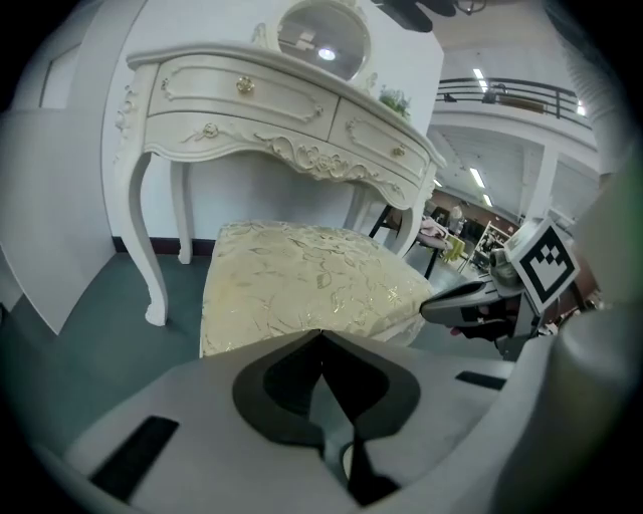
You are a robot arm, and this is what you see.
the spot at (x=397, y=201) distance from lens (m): 0.460
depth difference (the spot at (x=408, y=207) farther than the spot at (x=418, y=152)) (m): 0.119
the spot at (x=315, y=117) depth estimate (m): 0.271
